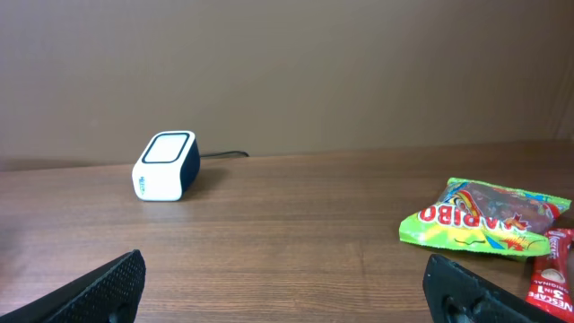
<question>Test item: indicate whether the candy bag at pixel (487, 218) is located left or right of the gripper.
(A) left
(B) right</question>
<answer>B</answer>
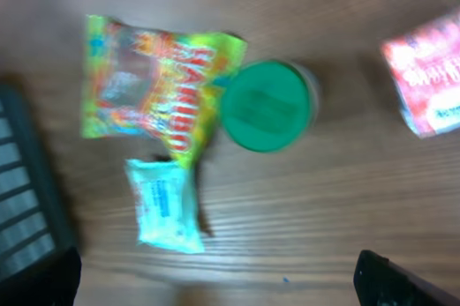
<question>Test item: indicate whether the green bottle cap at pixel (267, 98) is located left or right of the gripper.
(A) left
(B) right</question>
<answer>B</answer>
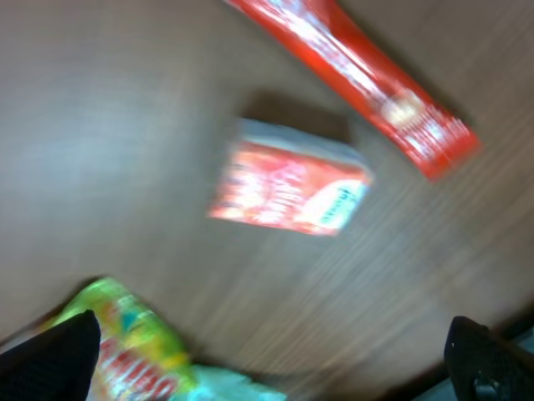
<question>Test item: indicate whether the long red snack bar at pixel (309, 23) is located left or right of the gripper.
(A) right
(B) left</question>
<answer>A</answer>
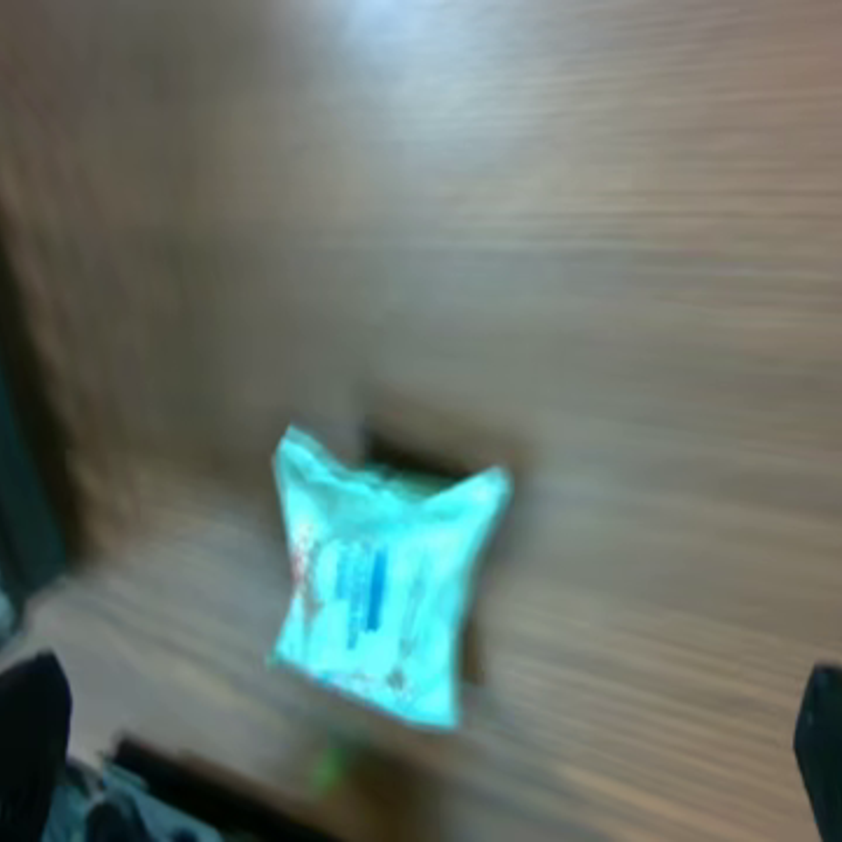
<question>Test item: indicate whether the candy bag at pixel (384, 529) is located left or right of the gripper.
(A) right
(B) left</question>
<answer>B</answer>
